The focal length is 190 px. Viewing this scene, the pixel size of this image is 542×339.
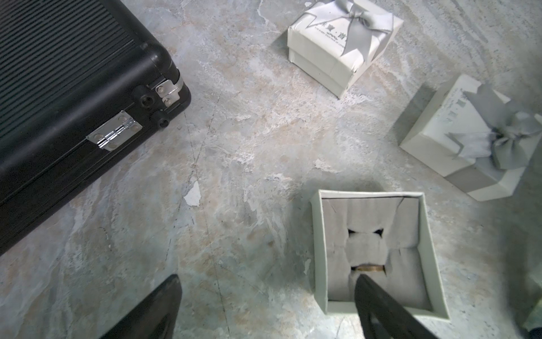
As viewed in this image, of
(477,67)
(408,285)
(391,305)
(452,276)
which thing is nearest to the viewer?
(391,305)

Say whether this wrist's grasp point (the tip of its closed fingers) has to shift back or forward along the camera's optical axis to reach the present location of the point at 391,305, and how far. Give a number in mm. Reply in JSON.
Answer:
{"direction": "back", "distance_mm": 23}

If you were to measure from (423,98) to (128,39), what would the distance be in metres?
0.267

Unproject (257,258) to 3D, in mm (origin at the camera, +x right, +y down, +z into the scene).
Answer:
(-8, 66, 155)

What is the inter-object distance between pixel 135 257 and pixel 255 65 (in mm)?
209

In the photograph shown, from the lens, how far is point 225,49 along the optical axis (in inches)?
8.58

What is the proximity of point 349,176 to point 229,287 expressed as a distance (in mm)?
134

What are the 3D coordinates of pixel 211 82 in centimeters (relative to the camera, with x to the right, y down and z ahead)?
(-6.1, -9.1, 20.6)

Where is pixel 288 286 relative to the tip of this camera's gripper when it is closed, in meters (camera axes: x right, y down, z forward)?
(0.016, 0.032, 0.054)

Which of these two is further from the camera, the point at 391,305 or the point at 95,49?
the point at 95,49

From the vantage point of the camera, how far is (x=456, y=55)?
0.201 metres

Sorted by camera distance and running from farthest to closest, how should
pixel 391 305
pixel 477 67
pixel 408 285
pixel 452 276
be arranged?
pixel 477 67, pixel 452 276, pixel 408 285, pixel 391 305

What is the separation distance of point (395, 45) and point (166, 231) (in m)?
0.292

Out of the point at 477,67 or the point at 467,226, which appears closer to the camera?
the point at 467,226

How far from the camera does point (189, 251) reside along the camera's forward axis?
15.9cm

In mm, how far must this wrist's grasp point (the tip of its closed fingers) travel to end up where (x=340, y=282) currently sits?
66

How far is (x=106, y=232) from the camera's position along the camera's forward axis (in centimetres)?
16.7

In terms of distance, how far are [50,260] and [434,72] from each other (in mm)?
400

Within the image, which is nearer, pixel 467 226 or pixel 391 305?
pixel 391 305

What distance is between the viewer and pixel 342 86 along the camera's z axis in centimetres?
17.8

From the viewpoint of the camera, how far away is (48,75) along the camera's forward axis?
5.40 inches

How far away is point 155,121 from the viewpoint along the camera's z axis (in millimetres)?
169

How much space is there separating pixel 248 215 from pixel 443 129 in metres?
0.172

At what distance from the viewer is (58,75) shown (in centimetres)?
13.7

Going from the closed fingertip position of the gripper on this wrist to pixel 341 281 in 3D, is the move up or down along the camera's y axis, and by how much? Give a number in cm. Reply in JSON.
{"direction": "down", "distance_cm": 2.0}

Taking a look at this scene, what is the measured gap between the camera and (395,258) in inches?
5.15

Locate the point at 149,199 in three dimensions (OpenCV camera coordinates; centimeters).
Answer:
(-10.7, 2.2, 17.3)
